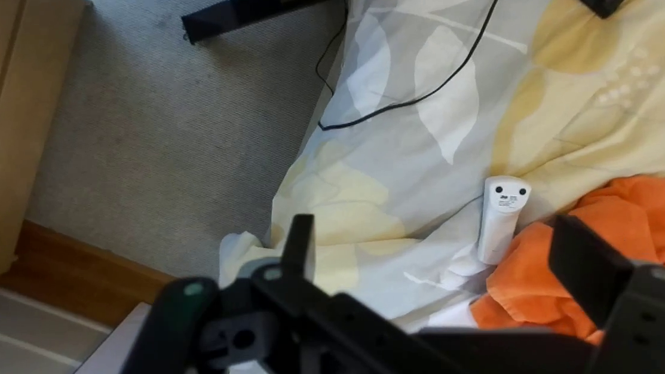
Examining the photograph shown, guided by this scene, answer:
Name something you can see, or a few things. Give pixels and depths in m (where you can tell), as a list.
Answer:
- white remote (500,224): 0.624 m
- thin cable (405,104)
- orange cloth (659,221): 0.623 m

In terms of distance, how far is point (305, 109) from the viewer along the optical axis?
4.301 ft

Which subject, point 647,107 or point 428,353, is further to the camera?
point 647,107

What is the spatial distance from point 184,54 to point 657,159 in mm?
1175

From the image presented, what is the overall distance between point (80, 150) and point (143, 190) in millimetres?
213

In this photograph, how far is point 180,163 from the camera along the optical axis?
1.351m

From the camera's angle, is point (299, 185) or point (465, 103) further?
point (299, 185)

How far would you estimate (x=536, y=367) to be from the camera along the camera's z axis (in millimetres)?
84

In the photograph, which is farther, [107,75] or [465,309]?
[107,75]

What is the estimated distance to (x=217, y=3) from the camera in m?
1.155

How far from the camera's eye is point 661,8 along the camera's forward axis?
587mm

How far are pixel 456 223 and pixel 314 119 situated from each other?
1.540 ft

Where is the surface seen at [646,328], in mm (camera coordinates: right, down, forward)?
(63, 28, 85)

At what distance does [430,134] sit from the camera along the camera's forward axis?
603 mm

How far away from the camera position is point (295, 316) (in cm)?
9.5

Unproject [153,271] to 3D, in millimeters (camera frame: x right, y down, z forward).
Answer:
(-563, 267, 1409)

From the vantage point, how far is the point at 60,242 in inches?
54.68
